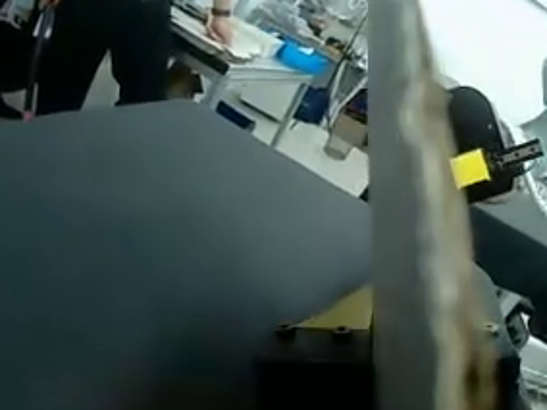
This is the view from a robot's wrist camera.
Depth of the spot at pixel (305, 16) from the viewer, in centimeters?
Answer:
447.8 centimeters
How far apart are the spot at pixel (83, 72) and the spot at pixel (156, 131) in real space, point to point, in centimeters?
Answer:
76.0 centimeters
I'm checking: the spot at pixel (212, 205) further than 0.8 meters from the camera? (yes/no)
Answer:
no
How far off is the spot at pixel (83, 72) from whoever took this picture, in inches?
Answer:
45.5 inches
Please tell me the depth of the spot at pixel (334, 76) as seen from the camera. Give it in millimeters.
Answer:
4178 millimeters
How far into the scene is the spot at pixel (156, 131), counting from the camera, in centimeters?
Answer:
60.9 centimeters
